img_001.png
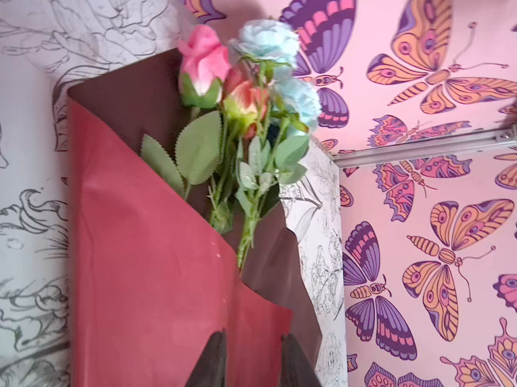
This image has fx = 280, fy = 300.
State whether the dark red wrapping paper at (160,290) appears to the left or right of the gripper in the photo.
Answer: left
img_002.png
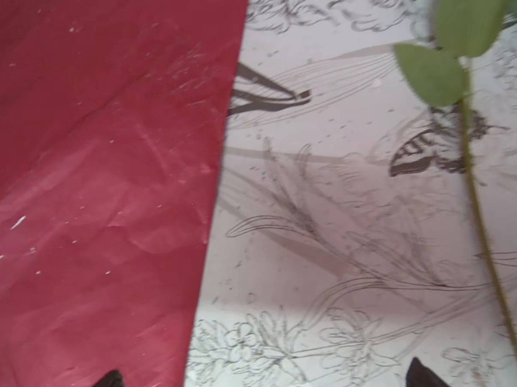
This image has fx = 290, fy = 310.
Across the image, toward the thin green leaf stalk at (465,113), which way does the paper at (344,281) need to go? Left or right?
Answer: right
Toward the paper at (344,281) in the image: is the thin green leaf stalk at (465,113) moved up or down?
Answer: down
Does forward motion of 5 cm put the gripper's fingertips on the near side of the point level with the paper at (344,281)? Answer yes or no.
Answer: Yes.
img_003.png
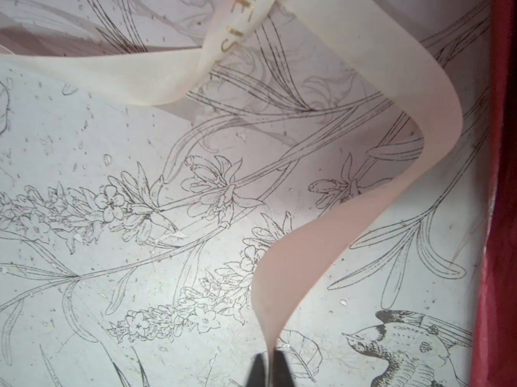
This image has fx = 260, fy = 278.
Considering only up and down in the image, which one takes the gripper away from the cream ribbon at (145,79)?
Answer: down
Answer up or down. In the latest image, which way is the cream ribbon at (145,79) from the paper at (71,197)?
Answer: up
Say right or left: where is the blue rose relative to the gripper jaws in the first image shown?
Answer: right
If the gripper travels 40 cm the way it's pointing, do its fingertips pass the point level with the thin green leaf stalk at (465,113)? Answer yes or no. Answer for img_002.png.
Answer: Yes.
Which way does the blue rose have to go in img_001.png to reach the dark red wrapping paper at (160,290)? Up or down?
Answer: down
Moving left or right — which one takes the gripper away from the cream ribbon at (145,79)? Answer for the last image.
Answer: right
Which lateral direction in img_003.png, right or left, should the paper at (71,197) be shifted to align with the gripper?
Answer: right
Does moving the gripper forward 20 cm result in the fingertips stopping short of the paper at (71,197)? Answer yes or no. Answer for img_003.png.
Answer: No.
